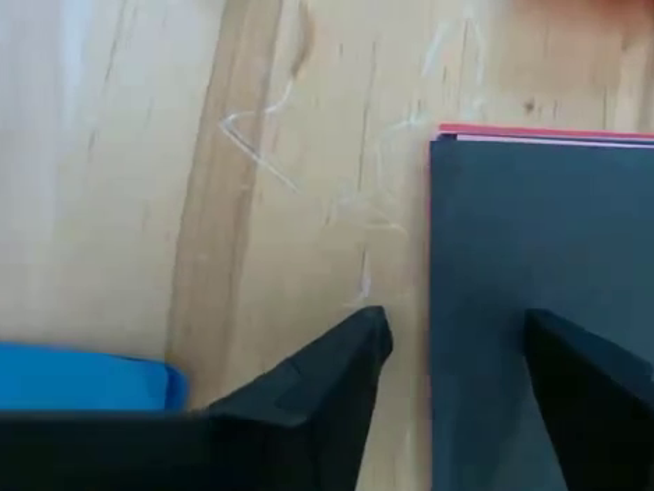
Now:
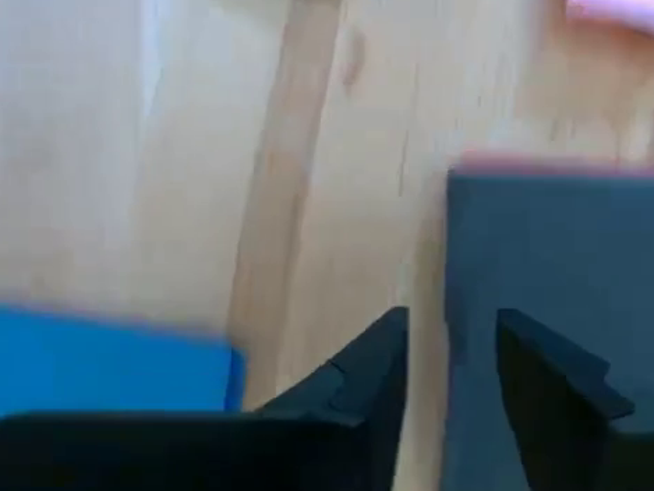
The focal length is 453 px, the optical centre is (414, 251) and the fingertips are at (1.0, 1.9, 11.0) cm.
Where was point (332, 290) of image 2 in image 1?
[286, 300]
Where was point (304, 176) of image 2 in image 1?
[250, 168]
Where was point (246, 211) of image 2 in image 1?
[183, 211]
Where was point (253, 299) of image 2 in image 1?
[194, 316]
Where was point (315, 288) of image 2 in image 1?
[267, 298]
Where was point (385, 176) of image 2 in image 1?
[344, 162]
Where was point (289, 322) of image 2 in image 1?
[238, 339]
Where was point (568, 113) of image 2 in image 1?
[545, 85]
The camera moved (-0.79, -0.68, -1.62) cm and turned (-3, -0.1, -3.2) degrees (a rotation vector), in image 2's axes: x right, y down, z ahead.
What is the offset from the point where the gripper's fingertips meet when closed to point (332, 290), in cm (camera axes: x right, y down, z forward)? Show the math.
Match in image 1: (286, 300)
Lens distortion: small
Without the rotation = (286, 300) rotated by (3, 0.1, 3.2) degrees = (285, 269)
Shift in x = 285 − 332 = -47 px
Pixels from centre = 285 − 414 = -129 px
Depth = (focal length × move right − pixels from centre × move ahead) / shift = (453 × (-0.79) − (-129) × (-1.62)) / (-47) = (-357.87 − 208.98) / (-47) = -566.85 / (-47) = 12.1 cm
Right of the camera = (x − centre x) × depth / focal length = (332 − 414) × 12.1 / 453 = -2.2 cm
Down from the camera = (y − centre y) × depth / focal length = (290 − 251) × 12.1 / 453 = 1.0 cm
Offset = (right, down, depth) − fingertips = (-2.2, 1.0, 12.1) − (1.0, 1.9, 11.0) = (-3.2, -0.9, 1.1) cm
Would the fingertips close on that exact spot? maybe
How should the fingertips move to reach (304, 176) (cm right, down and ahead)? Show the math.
Match in image 1: (250, 168)
Lens distortion: small
Without the rotation = (250, 168) rotated by (3, 0.1, 3.2) degrees = (255, 134)
Shift in x = 255 − 304 = -49 px
Pixels from centre = 255 − 414 = -159 px
Depth = (focal length × move right − pixels from centre × move ahead) / shift = (453 × (-0.79) − (-159) × (-1.62)) / (-49) = (-357.87 − 257.58) / (-49) = -615.45 / (-49) = 12.6 cm
Right of the camera = (x − centre x) × depth / focal length = (304 − 414) × 12.6 / 453 = -3.1 cm
Down from the camera = (y − centre y) × depth / focal length = (176 − 251) × 12.6 / 453 = -2.1 cm
Offset = (right, down, depth) − fingertips = (-3.1, -2.1, 12.6) − (1.0, 1.9, 11.0) = (-4.1, -4.0, 1.6) cm
Would the fingertips close on that exact spot? no
